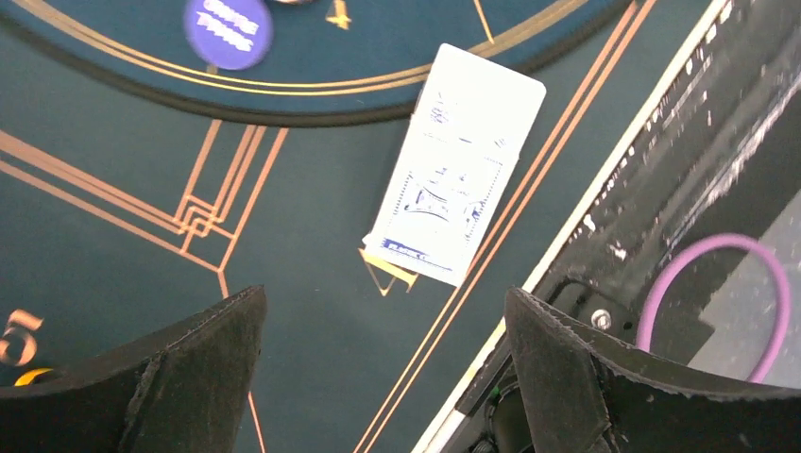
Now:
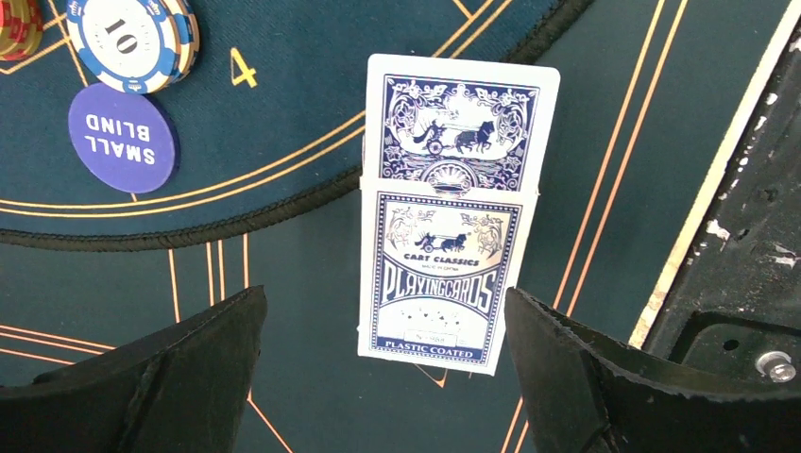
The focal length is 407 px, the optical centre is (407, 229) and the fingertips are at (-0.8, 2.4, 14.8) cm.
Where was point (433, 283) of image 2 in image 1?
[437, 203]
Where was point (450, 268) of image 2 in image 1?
[451, 195]
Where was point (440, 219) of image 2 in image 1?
[454, 158]
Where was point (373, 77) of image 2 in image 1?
[440, 56]
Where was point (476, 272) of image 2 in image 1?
[467, 201]
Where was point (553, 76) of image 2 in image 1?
[541, 88]
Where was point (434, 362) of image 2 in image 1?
[417, 267]
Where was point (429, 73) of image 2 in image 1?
[474, 64]
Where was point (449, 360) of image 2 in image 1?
[429, 266]
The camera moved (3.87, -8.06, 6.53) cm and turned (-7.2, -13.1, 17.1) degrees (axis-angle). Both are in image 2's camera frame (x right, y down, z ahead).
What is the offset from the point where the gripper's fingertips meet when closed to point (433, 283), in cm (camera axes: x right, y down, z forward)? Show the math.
Same point in image 1: (437, 203)
Lens distortion: small
Corrected for the turn = (437, 203) rotated by (7.2, 13.1, -17.1) degrees = (516, 127)
Parallax in y = 127 − 283 = -156 px
Pixels from centre = 127 − 229 = -102 px
Depth = (focal length × move down − pixels from centre × move ahead) / parallax = (407 × (-8.06) − (-102) × 6.53) / (-156) = (-3280.42 − (-666.06)) / (-156) = -2614.36 / (-156) = 16.8 cm
Right of the camera = (x − centre x) × depth / focal length = (433 − 407) × 16.8 / 407 = 1.1 cm
Down from the camera = (y − centre y) × depth / focal length = (283 − 229) × 16.8 / 407 = 2.2 cm
From the fingertips = (right, down, depth) − fingertips = (1.1, 2.2, 16.8) − (-0.8, 2.4, 14.8) = (1.9, -0.2, 2.0) cm
Between the fingers? maybe
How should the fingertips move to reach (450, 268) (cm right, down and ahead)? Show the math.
Same point in image 1: (451, 195)
Lens distortion: small
Corrected for the turn = (451, 195) rotated by (7.2, 13.1, -17.1) degrees = (529, 113)
Parallax in y = 113 − 268 = -155 px
Pixels from centre = 113 − 229 = -116 px
Depth = (focal length × move down − pixels from centre × move ahead) / parallax = (407 × (-8.06) − (-116) × 6.53) / (-155) = (-3280.42 − (-757.48)) / (-155) = -2522.94 / (-155) = 16.3 cm
Right of the camera = (x − centre x) × depth / focal length = (450 − 407) × 16.3 / 407 = 1.7 cm
Down from the camera = (y − centre y) × depth / focal length = (268 − 229) × 16.3 / 407 = 1.6 cm
From the fingertips = (right, down, depth) − fingertips = (1.7, 1.6, 16.3) − (-0.8, 2.4, 14.8) = (2.5, -0.8, 1.5) cm
Between the fingers? no
